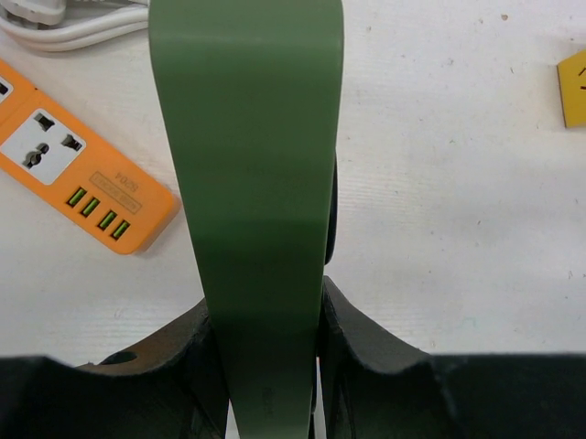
sensor-to-surface at (54, 184) distance:
206mm.
the orange power strip at (75, 174)/the surface at (300, 33) farther from lens:
The orange power strip at (75, 174).
distance between the surface at (54, 184) and the orange power strip at (75, 174):
13mm.
camera range to the surface at (125, 127):
243mm.
the surface at (82, 43)-the surface at (173, 384) closer to camera:
The surface at (173, 384).
the surface at (137, 39) depth (from camera):
247mm.
depth to the surface at (140, 284):
241mm.
